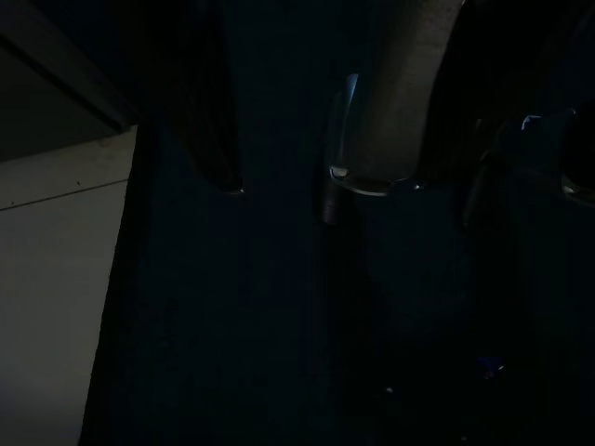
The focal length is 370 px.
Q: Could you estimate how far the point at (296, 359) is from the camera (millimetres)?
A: Roughly 654 mm
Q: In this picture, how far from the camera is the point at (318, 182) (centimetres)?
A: Roughly 67.9 cm
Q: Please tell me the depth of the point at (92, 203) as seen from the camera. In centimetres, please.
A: Roughly 72.8 cm
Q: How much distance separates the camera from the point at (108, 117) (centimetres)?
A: Roughly 69.9 cm
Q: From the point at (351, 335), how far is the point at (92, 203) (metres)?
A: Roughly 0.562 m
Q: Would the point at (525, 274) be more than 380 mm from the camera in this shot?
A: Yes
